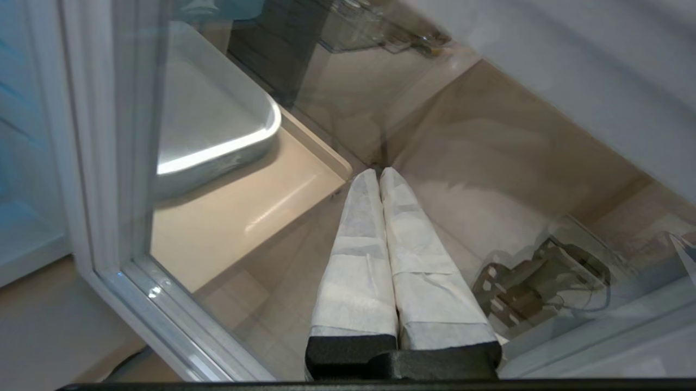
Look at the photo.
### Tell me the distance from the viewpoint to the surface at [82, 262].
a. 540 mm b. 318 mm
b.

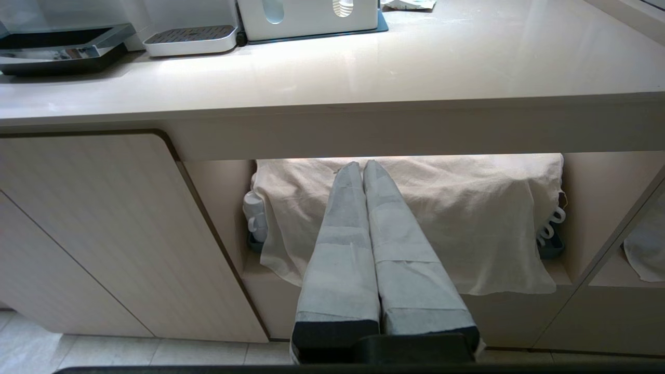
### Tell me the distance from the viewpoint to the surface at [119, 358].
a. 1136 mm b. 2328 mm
a.

